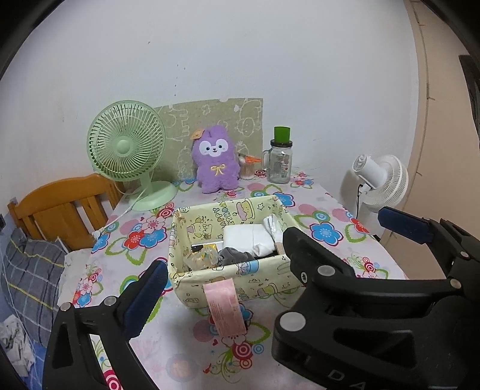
1. If this photo were flipped left to right, which half would the green fan at column 125, row 138 appear in, left or right?
a) right
b) left
a
2. To touch the purple plush toy at column 214, row 151, would the camera have to travel farther than the pink packet at column 220, row 294 is from it?
a) no
b) yes
b
3. If you ran a tape measure from the lens to each object, which of the pink packet at column 220, row 294 or the green fan at column 125, row 138 would give the smaller reading?
a) the green fan
b) the pink packet
b
4. Placing ten identical items end to end, which would make the shorter row: ten of the purple plush toy at column 214, row 151 or the pink packet at column 220, row 294?
a) the pink packet
b) the purple plush toy
a
5. If a gripper carried one of them right in front of its camera, which would leave less of the scene visible, the pink packet at column 220, row 294 or the purple plush toy at column 214, row 151?
a) the purple plush toy
b) the pink packet
a
6. Seen from the camera, does reaching the green fan at column 125, row 138 from its left put the hand between the purple plush toy at column 214, row 151 and the green fan at column 125, row 138?
a) no
b) yes
a
